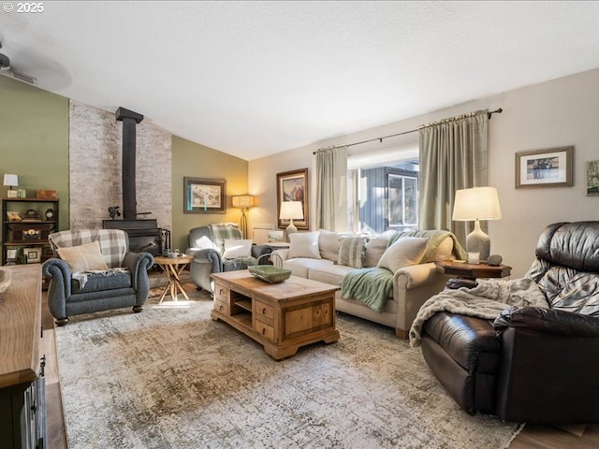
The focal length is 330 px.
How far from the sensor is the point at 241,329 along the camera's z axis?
2.92 meters

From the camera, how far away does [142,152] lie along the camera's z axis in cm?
599

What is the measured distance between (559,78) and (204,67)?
346 centimetres

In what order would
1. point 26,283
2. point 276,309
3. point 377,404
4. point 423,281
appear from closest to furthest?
point 26,283, point 377,404, point 276,309, point 423,281

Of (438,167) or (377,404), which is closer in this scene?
(377,404)

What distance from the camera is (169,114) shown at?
5.40 metres

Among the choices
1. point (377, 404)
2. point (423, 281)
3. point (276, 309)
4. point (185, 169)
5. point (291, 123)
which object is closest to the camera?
point (377, 404)

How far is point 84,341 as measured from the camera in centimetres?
290

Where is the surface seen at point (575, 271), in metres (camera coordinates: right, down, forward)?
(1.91, 0.33, 2.30)

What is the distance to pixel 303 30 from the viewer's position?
280cm

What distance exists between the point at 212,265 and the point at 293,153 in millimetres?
2611

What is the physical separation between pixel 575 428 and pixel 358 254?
2.44 meters

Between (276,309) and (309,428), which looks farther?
(276,309)

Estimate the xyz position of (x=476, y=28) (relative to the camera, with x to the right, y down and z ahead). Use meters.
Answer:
(1.30, -1.44, 2.45)

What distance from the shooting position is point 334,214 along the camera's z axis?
201 inches

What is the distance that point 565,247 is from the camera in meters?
2.38

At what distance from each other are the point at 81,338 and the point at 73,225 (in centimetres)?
313

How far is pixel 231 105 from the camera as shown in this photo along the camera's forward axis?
15.2 ft

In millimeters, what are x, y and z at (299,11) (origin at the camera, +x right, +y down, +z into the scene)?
(4, -1653, 2586)

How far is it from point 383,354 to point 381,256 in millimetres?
1383

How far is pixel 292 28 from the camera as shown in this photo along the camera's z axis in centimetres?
280

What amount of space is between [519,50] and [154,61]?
140 inches

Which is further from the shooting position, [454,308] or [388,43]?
[388,43]
